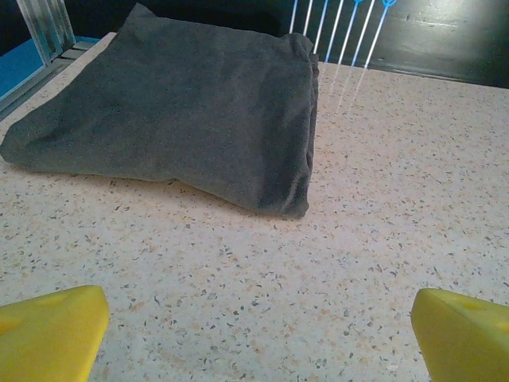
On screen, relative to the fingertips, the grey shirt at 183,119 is higher.
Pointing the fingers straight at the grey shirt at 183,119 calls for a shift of 5.8 cm to the left and 1.4 cm up.
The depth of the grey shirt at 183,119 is 23.5 cm.
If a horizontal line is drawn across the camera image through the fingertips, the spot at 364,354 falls below it.
